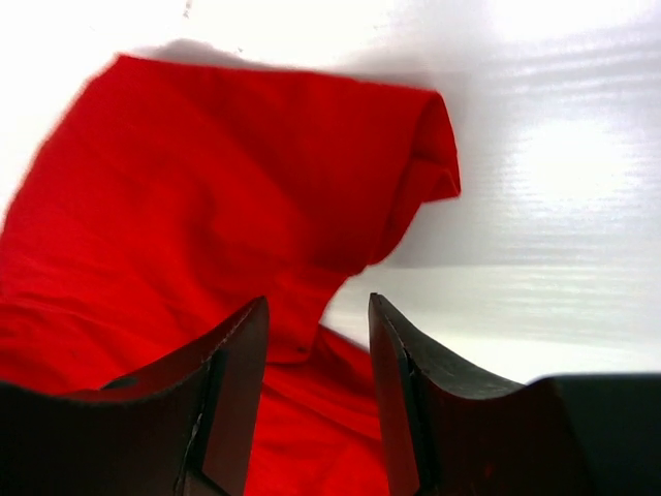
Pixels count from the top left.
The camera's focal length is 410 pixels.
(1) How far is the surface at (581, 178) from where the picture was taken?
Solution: approx. 12.4 centimeters
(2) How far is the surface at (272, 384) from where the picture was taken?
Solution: approx. 19.4 centimeters
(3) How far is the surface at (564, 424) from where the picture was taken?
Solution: approx. 3.1 centimeters
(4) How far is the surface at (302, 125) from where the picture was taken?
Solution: approx. 13.3 centimeters
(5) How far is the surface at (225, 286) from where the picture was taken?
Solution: approx. 17.6 centimeters
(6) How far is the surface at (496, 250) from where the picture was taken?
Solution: approx. 14.5 centimeters
